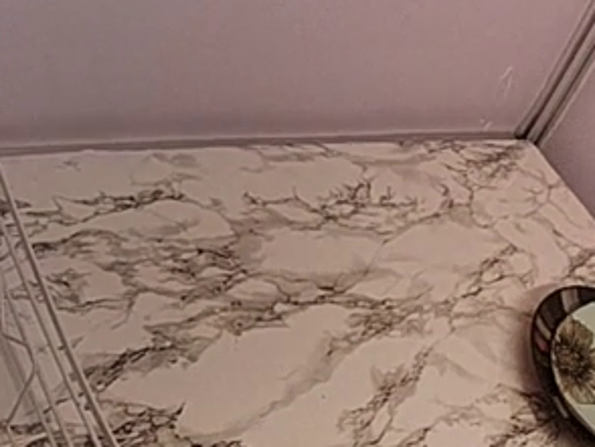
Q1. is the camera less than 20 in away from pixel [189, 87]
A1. No.

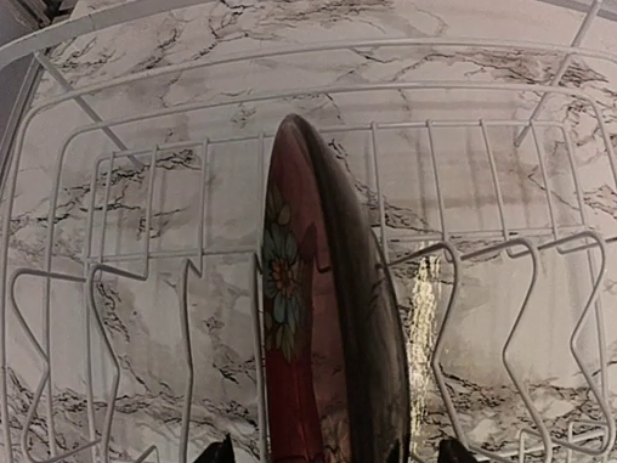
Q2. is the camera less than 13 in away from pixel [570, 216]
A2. Yes.

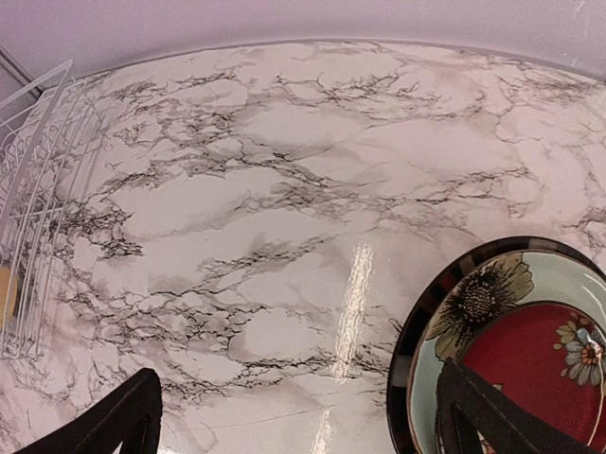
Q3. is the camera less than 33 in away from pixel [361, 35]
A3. Yes.

